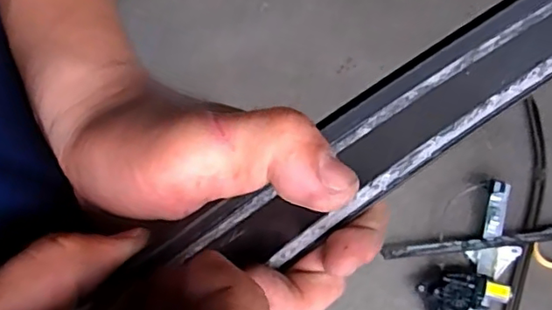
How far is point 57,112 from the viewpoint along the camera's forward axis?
0.738 ft

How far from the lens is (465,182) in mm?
1426

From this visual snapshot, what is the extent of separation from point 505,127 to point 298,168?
1428 millimetres

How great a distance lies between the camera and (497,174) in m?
1.430

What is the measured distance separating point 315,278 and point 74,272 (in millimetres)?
98

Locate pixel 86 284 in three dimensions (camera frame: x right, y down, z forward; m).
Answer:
(-0.060, 0.041, 0.186)

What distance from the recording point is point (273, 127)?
0.595 ft

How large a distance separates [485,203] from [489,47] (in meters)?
1.221

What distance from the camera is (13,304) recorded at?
17.4 cm

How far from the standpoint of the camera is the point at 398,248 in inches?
51.60

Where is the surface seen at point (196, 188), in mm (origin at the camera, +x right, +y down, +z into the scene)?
(-25, 10, 184)

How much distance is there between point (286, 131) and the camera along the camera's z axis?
0.180 m

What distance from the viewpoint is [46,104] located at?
0.745 feet

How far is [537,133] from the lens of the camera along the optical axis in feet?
4.789

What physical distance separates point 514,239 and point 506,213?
63mm

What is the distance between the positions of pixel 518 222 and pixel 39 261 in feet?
4.467

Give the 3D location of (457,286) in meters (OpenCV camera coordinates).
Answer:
(0.384, 0.281, 1.251)

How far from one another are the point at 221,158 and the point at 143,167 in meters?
0.025
